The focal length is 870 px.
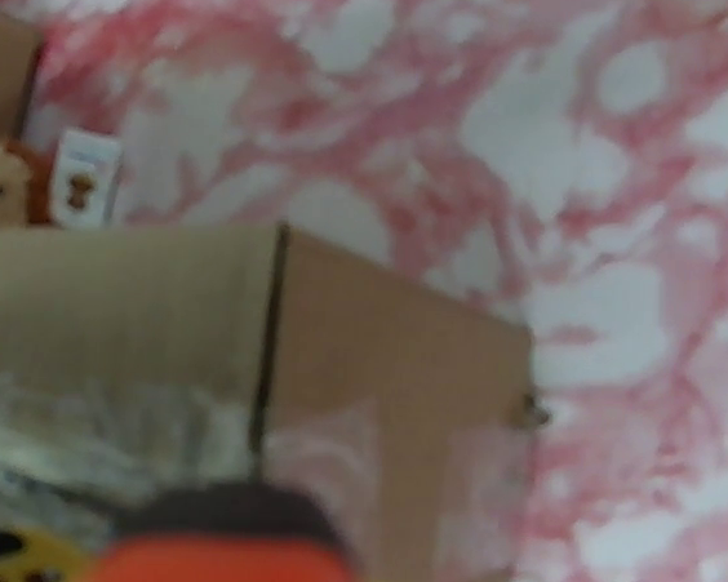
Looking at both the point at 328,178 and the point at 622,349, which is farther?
the point at 328,178

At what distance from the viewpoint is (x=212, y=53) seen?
427 mm

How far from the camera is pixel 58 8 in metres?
0.506

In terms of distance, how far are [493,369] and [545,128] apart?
10.5cm

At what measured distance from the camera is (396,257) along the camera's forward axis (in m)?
0.353

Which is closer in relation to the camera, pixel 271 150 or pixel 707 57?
pixel 707 57

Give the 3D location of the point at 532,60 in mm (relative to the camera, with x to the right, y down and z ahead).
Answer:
(70, -92, 337)

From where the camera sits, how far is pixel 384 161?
36.4 centimetres

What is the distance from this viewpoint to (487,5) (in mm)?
351

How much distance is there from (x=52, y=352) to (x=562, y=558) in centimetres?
19.4

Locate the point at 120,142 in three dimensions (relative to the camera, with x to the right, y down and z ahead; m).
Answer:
(-0.131, -0.080, 0.450)

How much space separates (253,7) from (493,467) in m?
0.264

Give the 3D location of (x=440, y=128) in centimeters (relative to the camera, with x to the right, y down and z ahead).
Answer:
(3.3, -6.7, 35.3)

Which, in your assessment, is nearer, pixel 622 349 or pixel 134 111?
pixel 622 349

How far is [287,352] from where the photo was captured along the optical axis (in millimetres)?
181

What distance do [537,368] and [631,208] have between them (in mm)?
68

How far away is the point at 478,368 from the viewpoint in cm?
26.7

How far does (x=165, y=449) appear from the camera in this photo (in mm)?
185

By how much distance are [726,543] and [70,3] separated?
0.473 metres

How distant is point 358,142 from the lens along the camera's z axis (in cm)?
37.2

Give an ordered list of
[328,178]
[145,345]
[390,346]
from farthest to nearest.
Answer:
1. [328,178]
2. [390,346]
3. [145,345]

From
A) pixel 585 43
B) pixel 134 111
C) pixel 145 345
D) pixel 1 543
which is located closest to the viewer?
pixel 1 543

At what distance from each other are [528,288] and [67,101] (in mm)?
306
